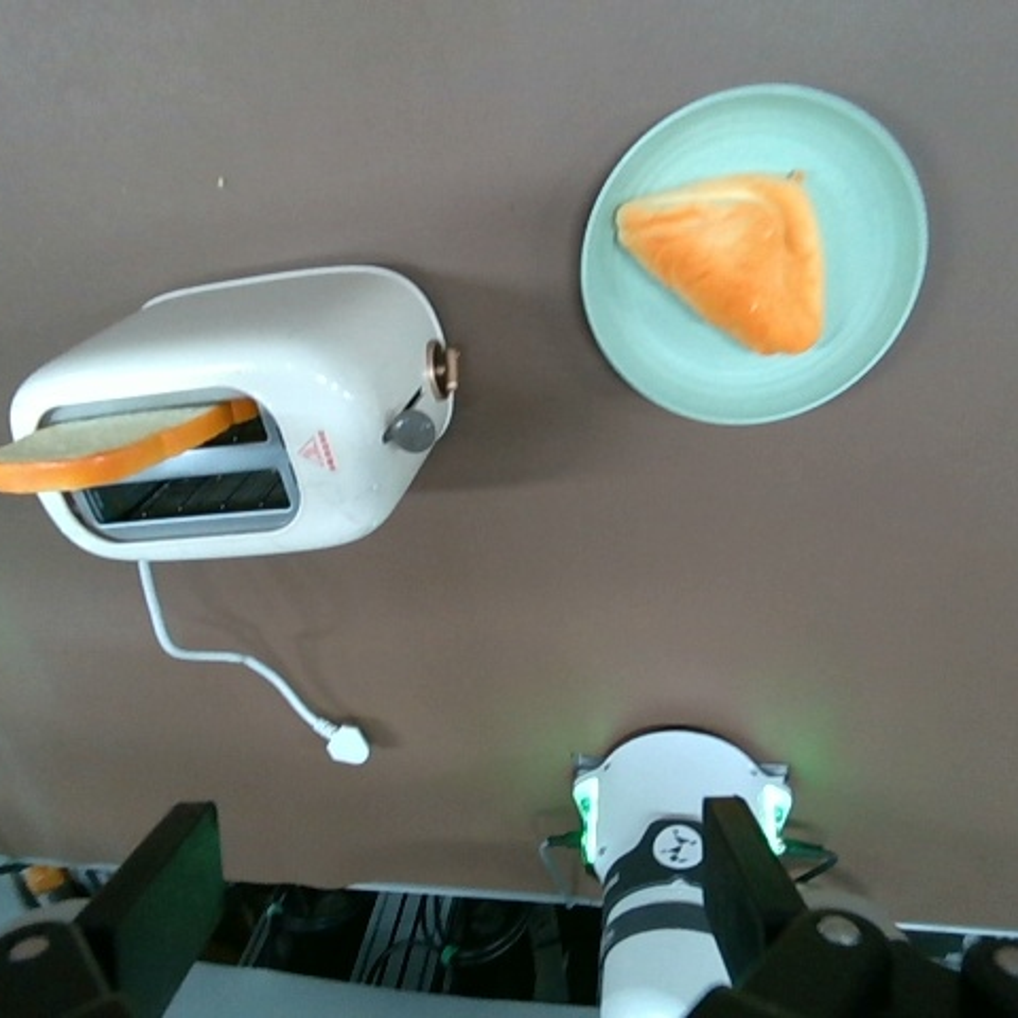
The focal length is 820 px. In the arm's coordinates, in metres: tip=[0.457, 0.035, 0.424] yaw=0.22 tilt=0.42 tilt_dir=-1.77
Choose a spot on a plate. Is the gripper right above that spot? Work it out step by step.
Plate: at (758, 128)
Going straight down, the gripper lands at: (624, 270)
Gap right in the image ≈ 0.073 m
Gap up in the image ≈ 0.083 m
Image right, in the arm's axes = (cos(yaw), sin(yaw)) = (cos(0.22), sin(0.22)) = (0.976, 0.218)
Image up, in the arm's axes = (-sin(yaw), cos(yaw)) = (-0.218, 0.976)
Move = gap right * image right + gap up * image up = 0.073 * (0.976, 0.218) + 0.083 * (-0.218, 0.976) = (0.053, 0.097) m
Goal = tip + move = (0.457, 0.035) + (0.053, 0.097) = (0.510, 0.132) m
Length of the move = sqrt(0.053^2 + 0.097^2) = 0.111 m
Lined up (within 0.02 m)? 0.111 >= 0.02, so no
